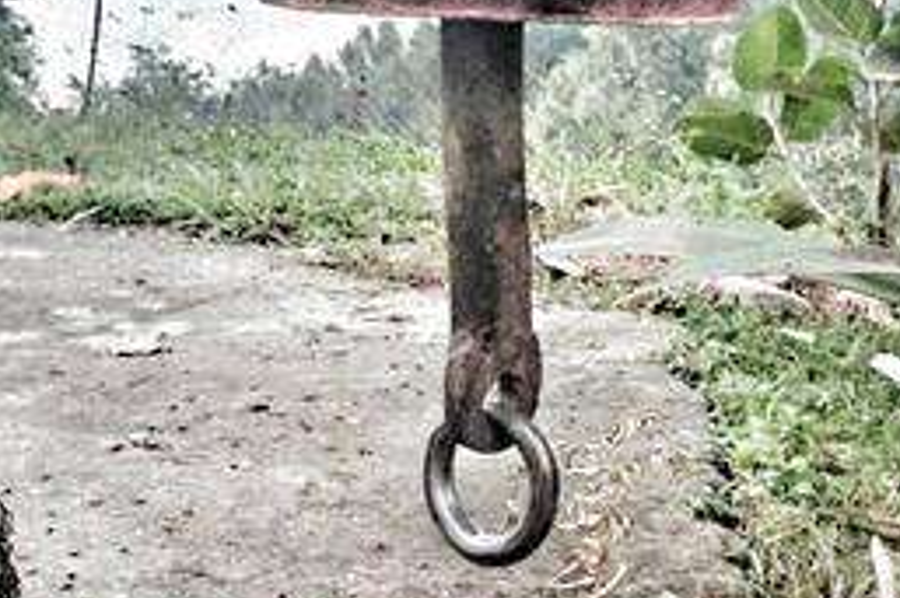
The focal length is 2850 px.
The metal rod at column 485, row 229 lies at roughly 1.4 m from the camera.
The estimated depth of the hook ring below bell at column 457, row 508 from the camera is 1.4 m.
